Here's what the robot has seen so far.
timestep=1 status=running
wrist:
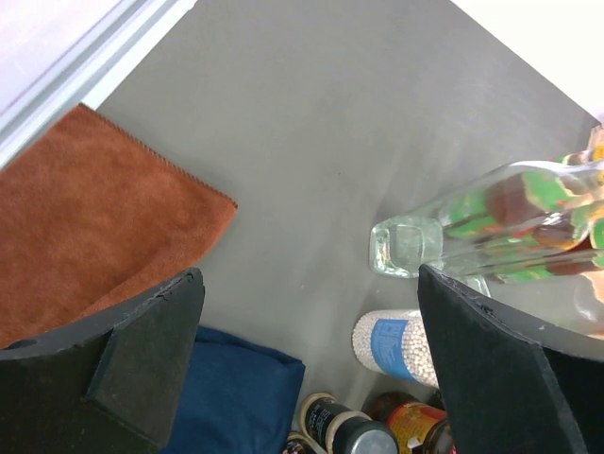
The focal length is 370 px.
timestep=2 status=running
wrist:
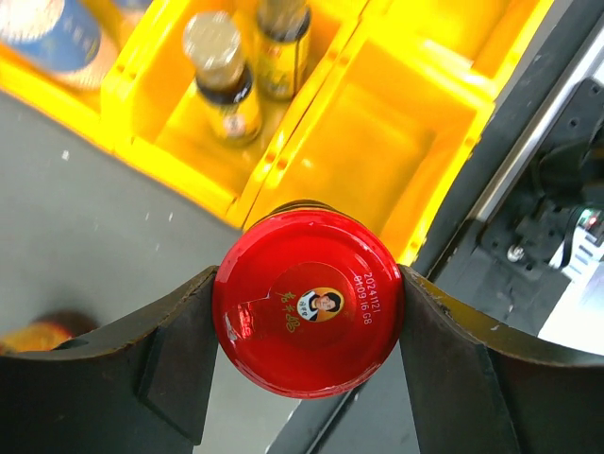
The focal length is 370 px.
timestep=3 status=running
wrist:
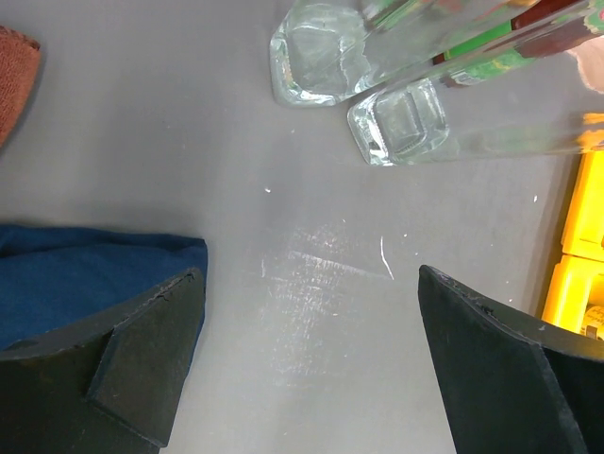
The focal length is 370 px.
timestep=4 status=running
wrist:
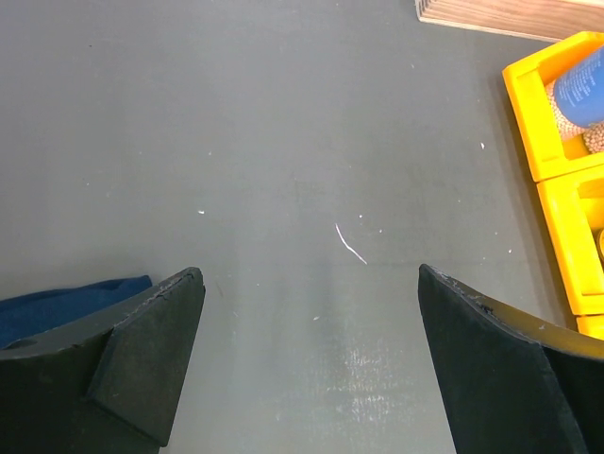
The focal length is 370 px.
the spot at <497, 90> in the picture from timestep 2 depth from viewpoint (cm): 27.4
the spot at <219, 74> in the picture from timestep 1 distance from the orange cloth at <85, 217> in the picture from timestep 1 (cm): 19.4
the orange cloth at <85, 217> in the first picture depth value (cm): 30.0
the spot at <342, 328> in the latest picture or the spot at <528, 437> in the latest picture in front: spot at <528, 437> in the latest picture
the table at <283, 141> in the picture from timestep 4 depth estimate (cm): 31.4
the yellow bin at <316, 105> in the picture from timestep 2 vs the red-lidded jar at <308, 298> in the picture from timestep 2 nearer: red-lidded jar
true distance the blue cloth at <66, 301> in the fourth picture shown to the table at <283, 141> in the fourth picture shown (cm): 19.6
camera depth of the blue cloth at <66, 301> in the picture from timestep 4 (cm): 22.5
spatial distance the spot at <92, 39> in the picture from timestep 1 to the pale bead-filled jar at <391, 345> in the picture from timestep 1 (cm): 40.5
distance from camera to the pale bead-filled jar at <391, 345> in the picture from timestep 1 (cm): 29.2
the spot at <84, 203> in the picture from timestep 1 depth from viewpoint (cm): 30.2
